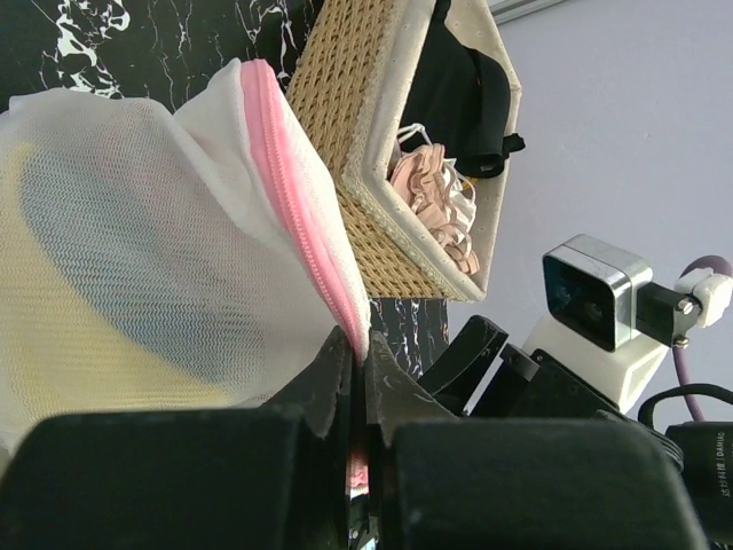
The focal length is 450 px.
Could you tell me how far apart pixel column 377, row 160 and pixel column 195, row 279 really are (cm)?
about 24.7 cm
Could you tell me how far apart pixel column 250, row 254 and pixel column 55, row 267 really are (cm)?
about 6.2 cm
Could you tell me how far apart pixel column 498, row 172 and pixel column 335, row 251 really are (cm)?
about 53.5 cm
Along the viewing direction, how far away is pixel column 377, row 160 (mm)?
about 368 mm
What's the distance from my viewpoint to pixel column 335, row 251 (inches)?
about 4.7 in
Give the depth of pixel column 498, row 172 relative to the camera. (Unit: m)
about 0.602 m
